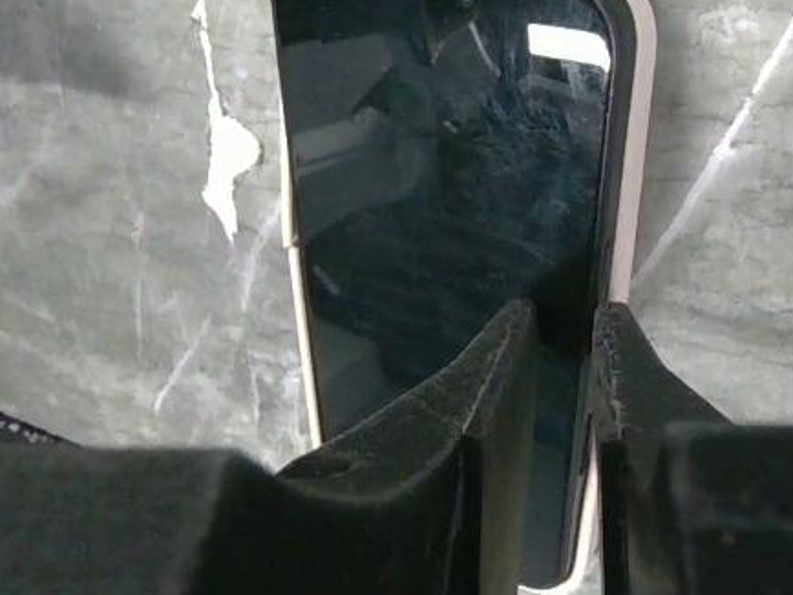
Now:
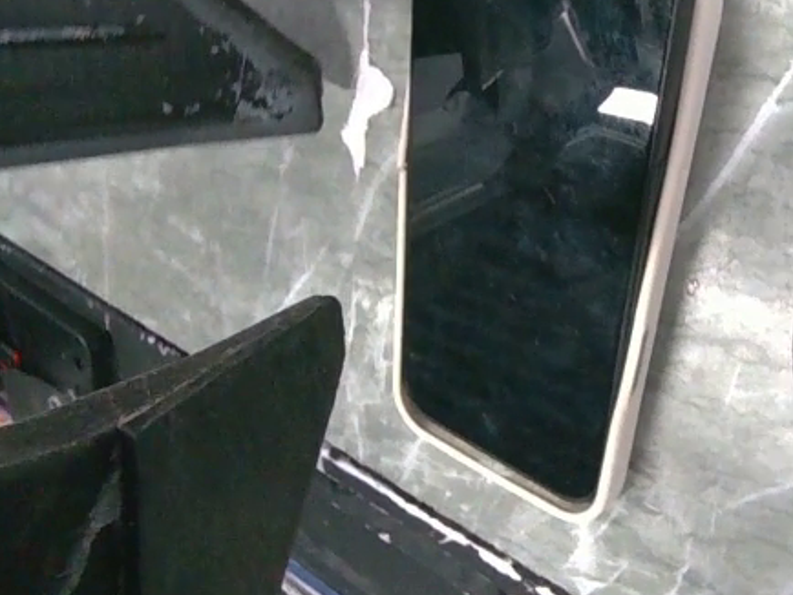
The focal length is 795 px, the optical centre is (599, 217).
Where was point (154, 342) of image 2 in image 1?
[18, 429]
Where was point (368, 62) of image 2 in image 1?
[220, 113]
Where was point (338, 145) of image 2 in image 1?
[202, 208]
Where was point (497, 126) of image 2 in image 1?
[403, 199]
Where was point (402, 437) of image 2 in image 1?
hidden
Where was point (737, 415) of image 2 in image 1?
hidden
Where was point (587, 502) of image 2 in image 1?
[561, 581]
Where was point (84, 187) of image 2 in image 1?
out of view
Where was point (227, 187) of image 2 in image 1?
[70, 259]
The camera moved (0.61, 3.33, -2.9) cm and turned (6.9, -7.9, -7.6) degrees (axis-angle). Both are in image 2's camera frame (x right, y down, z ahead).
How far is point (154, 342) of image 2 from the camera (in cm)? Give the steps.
Match in image 1: (18, 429)
Lens distortion: small
With the camera's turn undone = (18, 429) rotated by (-6.9, 7.9, 7.6) degrees = (129, 443)
Disparity in y = 443 − 342 = 101 px
Pixels from centre = 443 − 217 = 226 px
Depth = (focal length × move down − pixels from centre × move ahead) ÷ disparity = (795 × 3.33 − 226 × (-2.9)) ÷ 101 = (2647.35 − (-655.4)) ÷ 101 = 3302.75 ÷ 101 = 32.7 cm
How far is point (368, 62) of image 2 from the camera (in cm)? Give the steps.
Match in image 1: (220, 113)
Lens distortion: small
With the camera's turn undone = (220, 113) rotated by (-6.9, 7.9, 7.6) degrees = (360, 173)
Disparity in y = 173 − 62 = 111 px
Pixels from centre = 173 − 217 = -44 px
Depth = (focal length × move down − pixels from centre × move ahead) ÷ disparity = (795 × 3.33 − (-44) × (-2.9)) ÷ 111 = (2647.35 − 127.6) ÷ 111 = 2519.75 ÷ 111 = 22.7 cm
